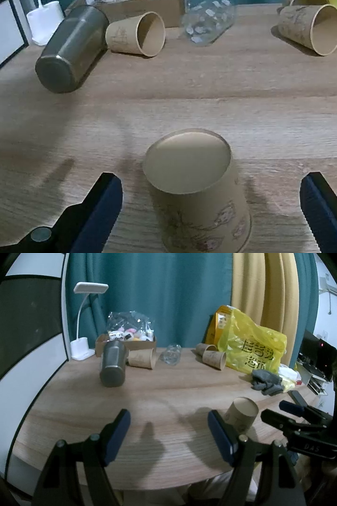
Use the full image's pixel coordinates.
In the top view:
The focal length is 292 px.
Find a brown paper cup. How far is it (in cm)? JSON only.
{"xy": [199, 205], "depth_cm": 14.9}
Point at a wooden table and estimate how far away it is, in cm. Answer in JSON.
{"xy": [310, 100], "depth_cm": 32.1}
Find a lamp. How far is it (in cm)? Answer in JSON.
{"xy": [45, 23], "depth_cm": 58.7}
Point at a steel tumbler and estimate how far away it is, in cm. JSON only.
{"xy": [71, 56], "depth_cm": 37.7}
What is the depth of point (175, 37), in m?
0.511
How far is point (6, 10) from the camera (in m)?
0.526
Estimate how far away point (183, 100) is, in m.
0.352
